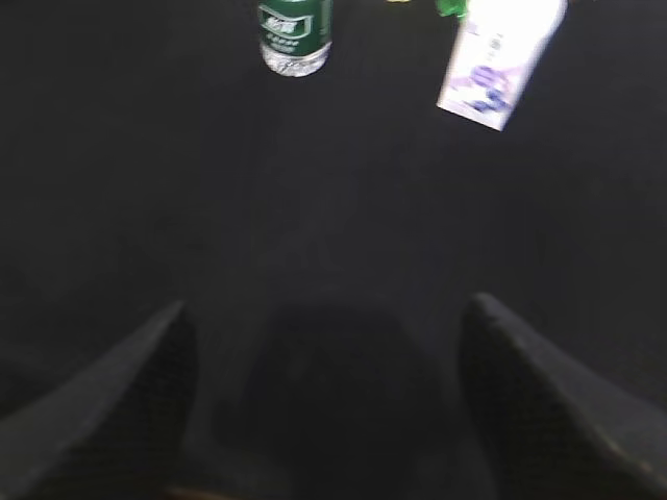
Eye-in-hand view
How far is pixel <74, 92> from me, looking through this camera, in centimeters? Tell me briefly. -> Looks like 40.7 cm.
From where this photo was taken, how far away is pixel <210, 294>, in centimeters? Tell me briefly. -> 31.6 cm from the camera.
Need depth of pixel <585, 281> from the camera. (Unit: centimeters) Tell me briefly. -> 32.4 cm or so.
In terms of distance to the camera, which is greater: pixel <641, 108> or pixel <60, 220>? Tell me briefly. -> Looks like pixel <641, 108>.
